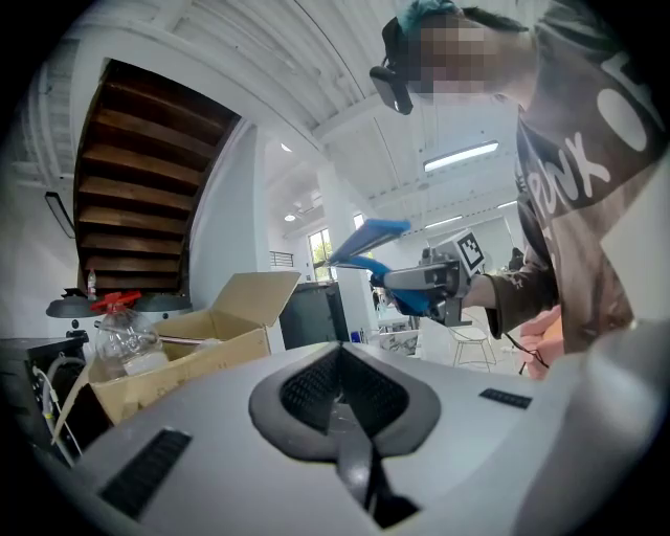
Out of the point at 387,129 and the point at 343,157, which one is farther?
the point at 343,157

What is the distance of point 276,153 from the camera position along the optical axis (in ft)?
6.612

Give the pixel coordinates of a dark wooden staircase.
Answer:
(146, 188)

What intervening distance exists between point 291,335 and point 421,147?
2.778 meters

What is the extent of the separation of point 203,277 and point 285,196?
2389mm

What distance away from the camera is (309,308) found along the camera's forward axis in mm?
1154

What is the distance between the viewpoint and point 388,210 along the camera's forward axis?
3.666 metres

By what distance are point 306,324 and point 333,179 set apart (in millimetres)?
1501

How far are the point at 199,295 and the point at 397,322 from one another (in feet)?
7.393

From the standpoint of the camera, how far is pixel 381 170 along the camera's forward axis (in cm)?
225.1

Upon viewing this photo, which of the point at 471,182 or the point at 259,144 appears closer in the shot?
the point at 259,144

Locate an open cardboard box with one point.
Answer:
[199, 340]

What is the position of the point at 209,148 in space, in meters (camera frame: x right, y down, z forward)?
(-1.170, -1.100, 1.016)

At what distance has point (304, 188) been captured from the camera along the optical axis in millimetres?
2970

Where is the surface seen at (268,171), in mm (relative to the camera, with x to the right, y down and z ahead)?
(-1152, -1622, 2317)

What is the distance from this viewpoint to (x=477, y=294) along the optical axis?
0.719 ft

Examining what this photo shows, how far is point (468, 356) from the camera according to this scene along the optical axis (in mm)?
1313

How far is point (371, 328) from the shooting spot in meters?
1.378

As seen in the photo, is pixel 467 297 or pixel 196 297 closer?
pixel 467 297
